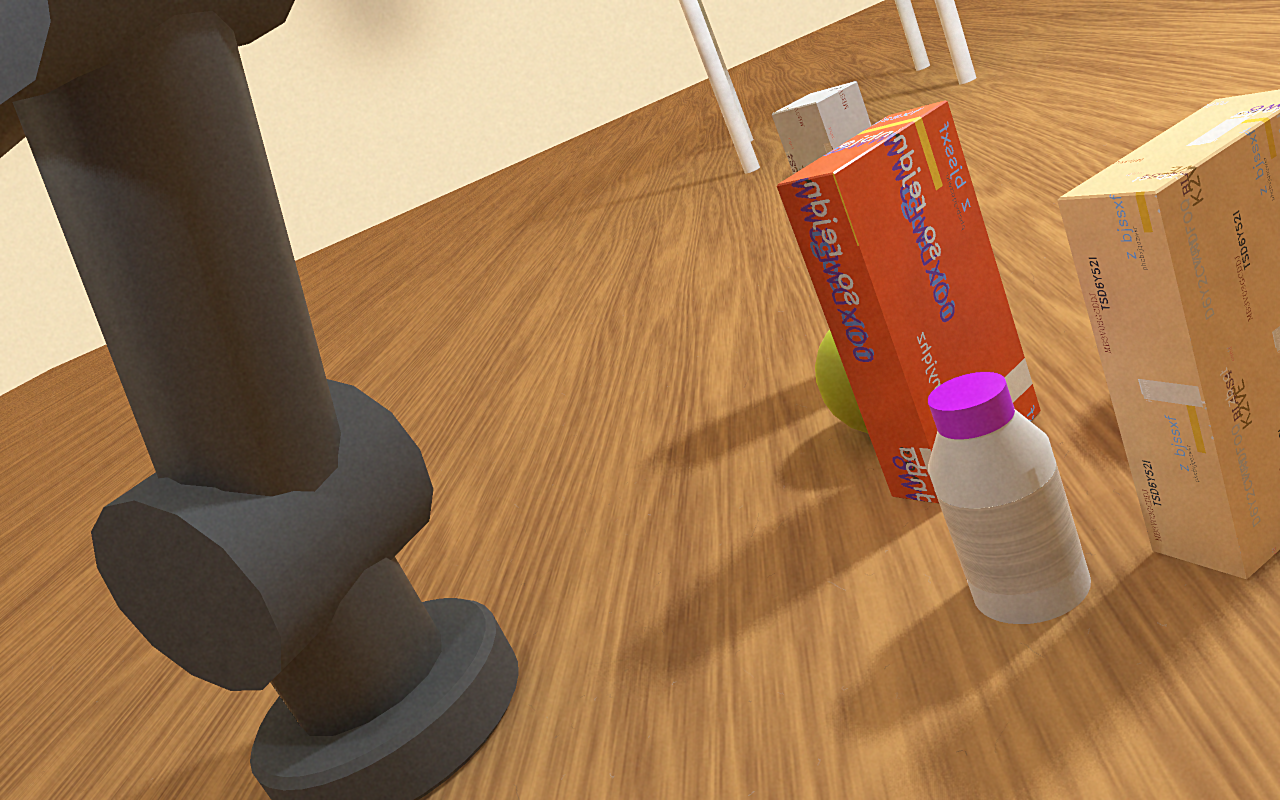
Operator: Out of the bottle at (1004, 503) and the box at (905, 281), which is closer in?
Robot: bottle
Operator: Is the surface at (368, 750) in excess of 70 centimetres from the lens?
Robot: Nope
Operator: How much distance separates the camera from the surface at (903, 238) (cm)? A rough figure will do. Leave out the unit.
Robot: 45
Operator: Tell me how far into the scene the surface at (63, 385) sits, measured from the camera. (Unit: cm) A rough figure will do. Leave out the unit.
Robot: 389
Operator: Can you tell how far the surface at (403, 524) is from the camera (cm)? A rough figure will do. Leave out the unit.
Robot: 47
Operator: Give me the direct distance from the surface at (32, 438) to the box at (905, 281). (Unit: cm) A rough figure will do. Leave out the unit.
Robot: 275
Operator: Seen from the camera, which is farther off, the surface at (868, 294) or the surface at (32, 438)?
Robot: surface at (32, 438)
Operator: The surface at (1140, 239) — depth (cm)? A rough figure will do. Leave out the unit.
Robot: 32
